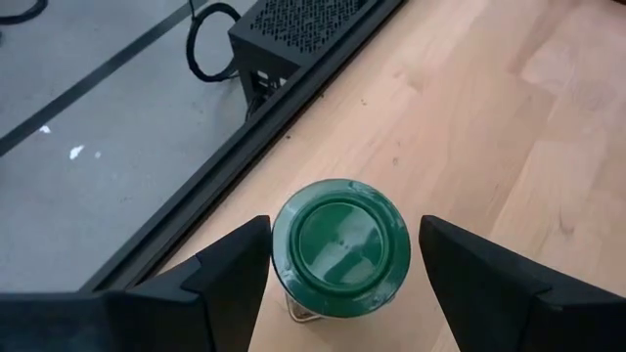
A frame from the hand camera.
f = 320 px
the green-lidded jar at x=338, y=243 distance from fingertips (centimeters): 1.4
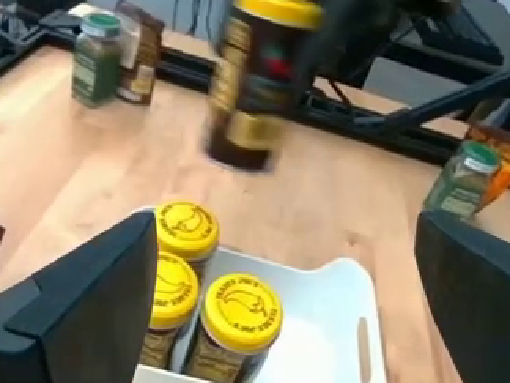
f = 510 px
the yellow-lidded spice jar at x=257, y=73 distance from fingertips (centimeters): 20.1
